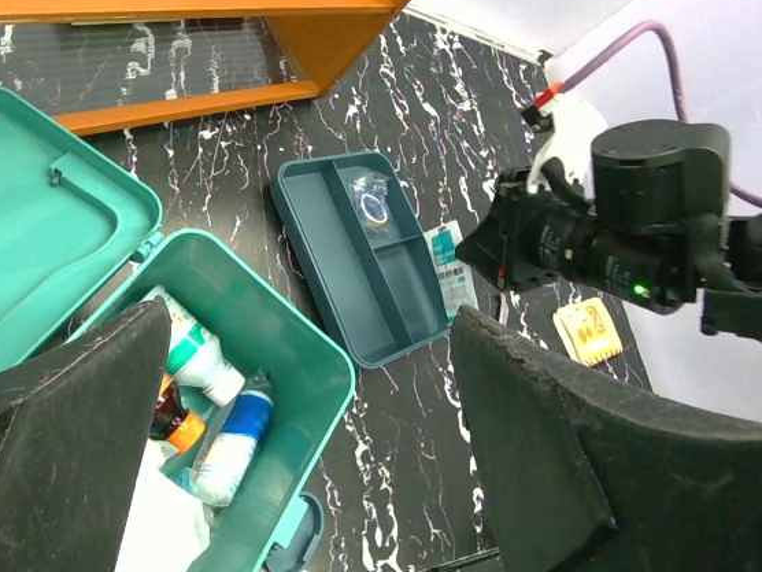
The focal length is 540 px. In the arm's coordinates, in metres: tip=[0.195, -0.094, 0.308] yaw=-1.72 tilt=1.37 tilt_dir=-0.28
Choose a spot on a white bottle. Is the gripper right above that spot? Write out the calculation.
White bottle: pixel (196, 365)
Going straight down, the gripper lands at: (93, 431)
Gap right in the picture ≈ 0.056 m
Gap up in the picture ≈ 0.046 m
Picture right, in the arm's axes = (cos(yaw), sin(yaw)) = (cos(-1.72), sin(-1.72)) = (-0.149, -0.989)
Picture up, in the arm's axes = (-sin(yaw), cos(yaw)) = (0.989, -0.149)
Move = gap right × picture right + gap up × picture up = 0.056 × (-0.149, -0.989) + 0.046 × (0.989, -0.149) = (0.037, -0.062) m
New position = tip + move = (0.195, -0.094) + (0.037, -0.062) = (0.232, -0.156) m
Distance to move = √(0.037² + (-0.062)²) = 0.072 m
Lined up (within 0.02 m)? 0.072 ≥ 0.02, so no
